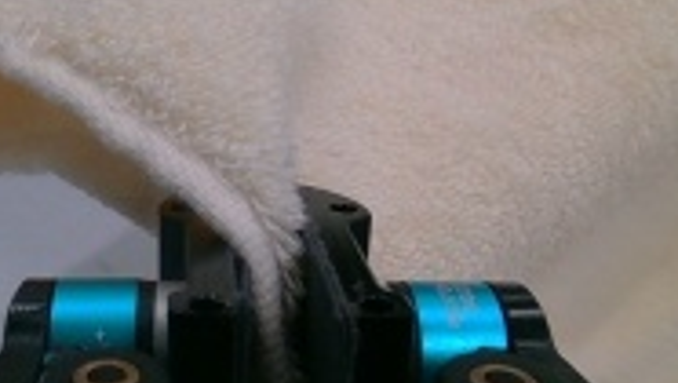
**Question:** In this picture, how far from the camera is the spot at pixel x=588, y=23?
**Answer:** 22.1 centimeters

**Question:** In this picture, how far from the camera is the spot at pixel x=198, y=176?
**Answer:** 10.6 centimeters

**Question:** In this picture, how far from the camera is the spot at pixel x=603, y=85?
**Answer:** 21.2 centimeters

